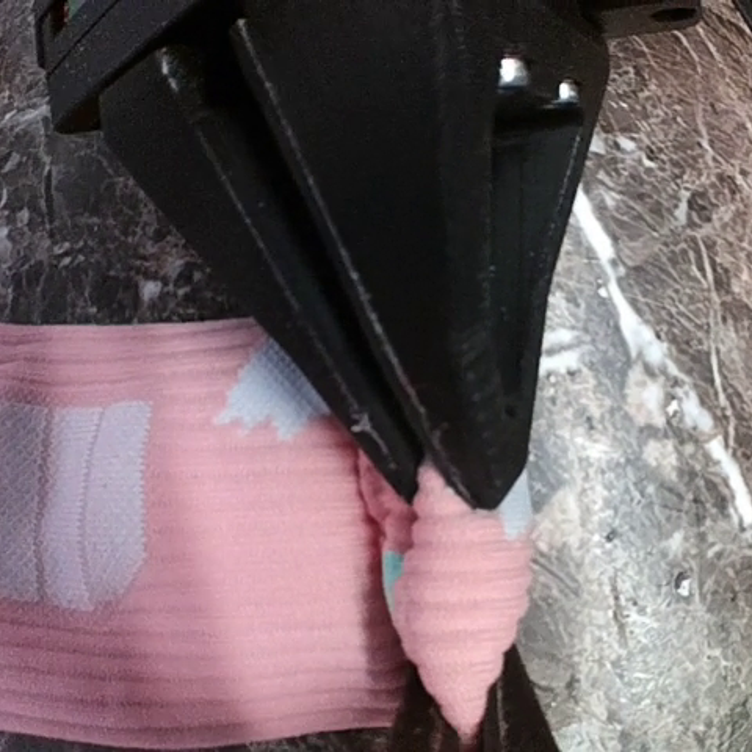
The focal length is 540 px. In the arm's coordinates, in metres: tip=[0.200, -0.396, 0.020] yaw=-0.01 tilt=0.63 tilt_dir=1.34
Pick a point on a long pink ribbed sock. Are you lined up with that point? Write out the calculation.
Long pink ribbed sock: at (179, 575)
Spot straight below the gripper: (463, 651)
Gap right in the picture ~ -0.053 m
Gap up in the picture ~ 0.017 m
Picture right, in the arm's axes = (cos(yaw), sin(yaw)) = (cos(-0.01), sin(-0.01)) = (1.000, -0.010)
Picture up, in the arm's axes = (-sin(yaw), cos(yaw)) = (0.010, 1.000)
Move = gap right * picture right + gap up * picture up = -0.053 * (1.000, -0.010) + 0.017 * (0.010, 1.000) = (-0.053, 0.018) m
Target = tip + move = (0.200, -0.396) + (-0.053, 0.018) = (0.147, -0.378) m
Distance to move = sqrt((-0.053)**2 + 0.018**2) = 0.056 m
Lined up (within 0.02 m)? 0.056 >= 0.02, so no
